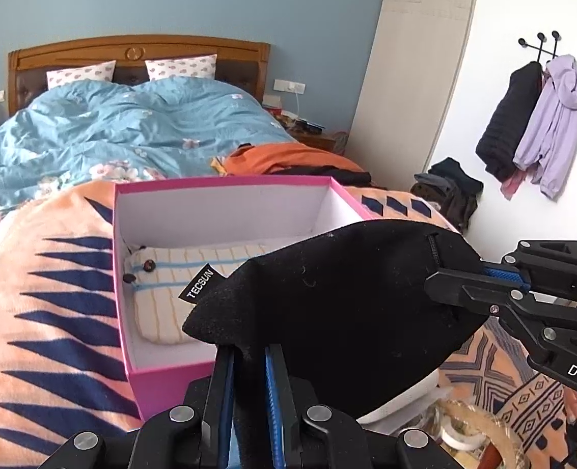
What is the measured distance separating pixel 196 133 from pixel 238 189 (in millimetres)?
886

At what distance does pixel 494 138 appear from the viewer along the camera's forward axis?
4.276 feet

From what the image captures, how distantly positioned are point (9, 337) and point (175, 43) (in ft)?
6.42

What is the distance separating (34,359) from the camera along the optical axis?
218 millimetres

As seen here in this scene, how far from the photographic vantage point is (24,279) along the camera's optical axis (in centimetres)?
28.8

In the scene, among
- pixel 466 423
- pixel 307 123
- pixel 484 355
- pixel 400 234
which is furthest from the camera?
pixel 307 123

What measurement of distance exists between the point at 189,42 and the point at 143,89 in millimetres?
490

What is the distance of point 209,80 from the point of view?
1613mm

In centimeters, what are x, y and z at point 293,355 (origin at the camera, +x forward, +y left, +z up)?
(13.2, -0.3, -5.3)

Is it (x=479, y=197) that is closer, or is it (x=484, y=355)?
(x=484, y=355)

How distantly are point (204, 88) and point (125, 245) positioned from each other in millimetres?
1458

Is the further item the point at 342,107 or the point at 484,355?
the point at 342,107

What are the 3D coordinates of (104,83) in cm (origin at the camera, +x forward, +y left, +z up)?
(139.7, 98.5, 88.9)

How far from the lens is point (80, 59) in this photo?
4.587 feet

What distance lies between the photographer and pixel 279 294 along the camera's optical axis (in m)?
0.14

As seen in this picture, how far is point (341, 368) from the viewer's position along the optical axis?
14.4cm

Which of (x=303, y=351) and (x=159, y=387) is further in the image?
(x=159, y=387)

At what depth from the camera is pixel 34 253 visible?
0.33 m

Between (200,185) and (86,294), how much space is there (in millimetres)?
189

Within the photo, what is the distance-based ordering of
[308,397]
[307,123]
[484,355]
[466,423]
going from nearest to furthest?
[308,397] < [466,423] < [484,355] < [307,123]

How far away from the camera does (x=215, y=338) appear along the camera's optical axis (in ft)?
0.36

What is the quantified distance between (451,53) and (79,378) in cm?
219.1

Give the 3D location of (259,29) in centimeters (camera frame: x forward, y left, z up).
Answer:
(180.8, 14.8, 140.3)
